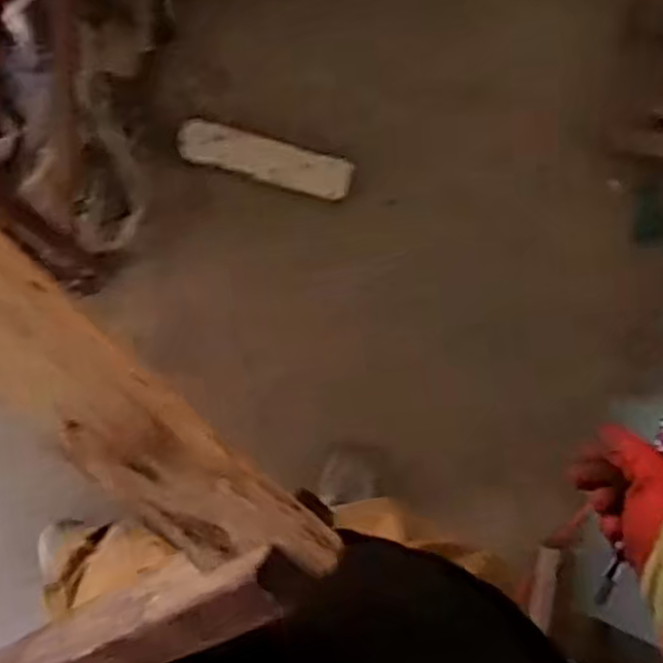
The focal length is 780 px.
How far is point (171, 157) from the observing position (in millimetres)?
1547

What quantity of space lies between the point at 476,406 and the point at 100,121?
3.109 ft

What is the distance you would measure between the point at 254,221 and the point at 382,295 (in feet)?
1.027

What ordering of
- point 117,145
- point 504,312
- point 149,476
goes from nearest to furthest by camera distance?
point 149,476 → point 117,145 → point 504,312

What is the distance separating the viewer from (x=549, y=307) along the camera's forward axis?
63.17 inches

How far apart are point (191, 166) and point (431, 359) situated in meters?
0.639

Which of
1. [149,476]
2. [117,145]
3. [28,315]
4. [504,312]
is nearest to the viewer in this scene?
[28,315]

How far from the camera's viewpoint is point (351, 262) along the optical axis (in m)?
1.666

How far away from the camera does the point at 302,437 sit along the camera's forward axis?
1.713 meters

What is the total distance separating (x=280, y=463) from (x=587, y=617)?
71.4 cm

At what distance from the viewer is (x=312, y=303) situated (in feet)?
5.518

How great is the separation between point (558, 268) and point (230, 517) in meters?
1.409

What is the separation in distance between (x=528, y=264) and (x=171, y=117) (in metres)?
0.779

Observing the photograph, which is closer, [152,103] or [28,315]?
[28,315]

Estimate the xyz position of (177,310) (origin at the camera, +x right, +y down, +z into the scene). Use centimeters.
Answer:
(-32.0, -4.3, 162.5)

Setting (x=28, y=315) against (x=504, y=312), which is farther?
(x=504, y=312)

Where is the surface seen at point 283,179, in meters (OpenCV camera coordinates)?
(-0.098, -0.309, 1.595)

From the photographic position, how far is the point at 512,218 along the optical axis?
164.0 cm

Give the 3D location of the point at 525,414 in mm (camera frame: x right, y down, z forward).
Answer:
(406, 174, 1629)

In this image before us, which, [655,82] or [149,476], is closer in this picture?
[149,476]

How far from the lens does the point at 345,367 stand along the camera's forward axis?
171.0 cm

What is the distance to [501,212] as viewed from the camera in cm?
165.7

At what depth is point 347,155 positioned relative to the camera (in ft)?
5.459
